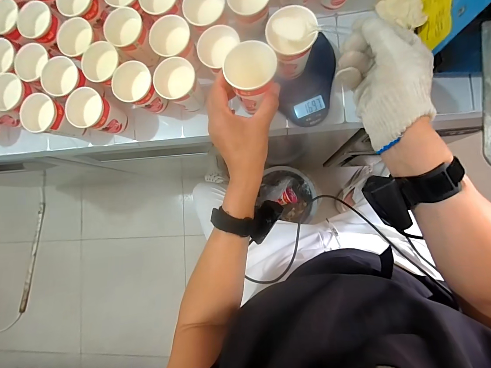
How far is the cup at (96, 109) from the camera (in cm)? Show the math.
Edges: (64, 107), (127, 118)
True size: about 11.7 cm
Apparent size = sqrt((127 - 64)^2 + (118 - 107)^2) = 64 px
Focal length: about 250 px
Depth = focal length * true size / apparent size = 250 * 11.7 / 64 = 45.7 cm
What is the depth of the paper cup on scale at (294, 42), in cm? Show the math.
Edges: (291, 5), (291, 79)
True size: about 10.9 cm
Apparent size = 79 - 5 = 74 px
Depth = focal length * true size / apparent size = 250 * 10.9 / 74 = 36.8 cm
